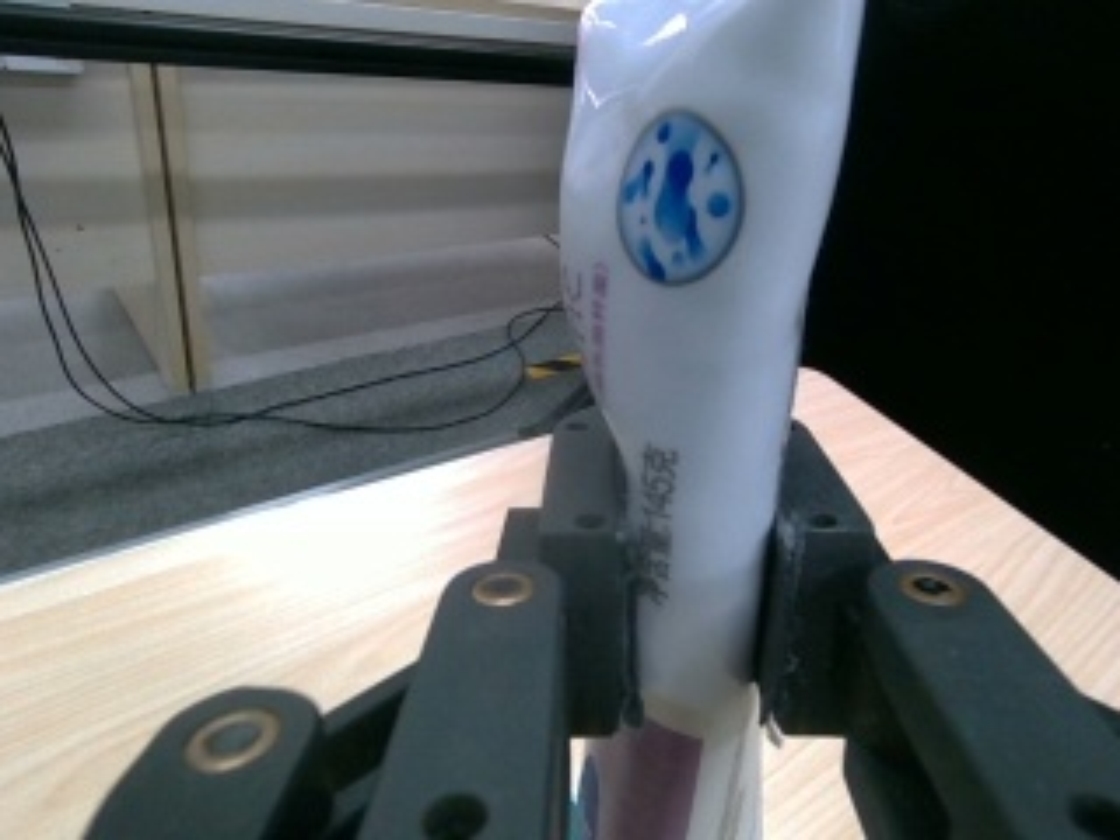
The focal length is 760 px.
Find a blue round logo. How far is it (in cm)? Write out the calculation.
Location: (684, 194)
Edges: (679, 110), (679, 281)
Apparent span = 281 - 110 = 171 px
Actual span: about 1.5 cm
Depth = focal length * actual span / apparent span = 760 * 1.5 / 171 = 6.7 cm
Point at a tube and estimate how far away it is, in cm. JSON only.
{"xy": [691, 351], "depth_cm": 7.2}
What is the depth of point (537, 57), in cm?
111.9
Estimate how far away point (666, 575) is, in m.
0.081
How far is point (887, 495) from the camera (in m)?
0.536
